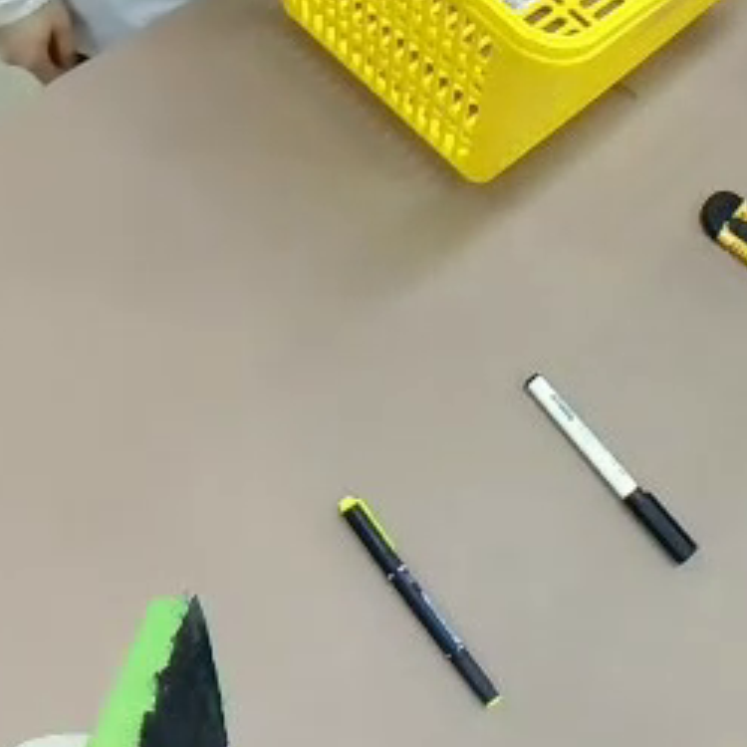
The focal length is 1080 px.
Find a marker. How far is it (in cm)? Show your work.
Pixel: (628, 491)
Edge pixels: (530, 377), (688, 556)
Apparent span = sqrt((688 - 530)^2 + (556 - 377)^2) = 239 px
True span ≈ 13.7 cm
Depth = focal length * true span / apparent span = 1080 * 13.7 / 239 = 61.9 cm
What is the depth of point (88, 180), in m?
0.630
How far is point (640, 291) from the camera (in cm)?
66.4
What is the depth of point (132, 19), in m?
0.860
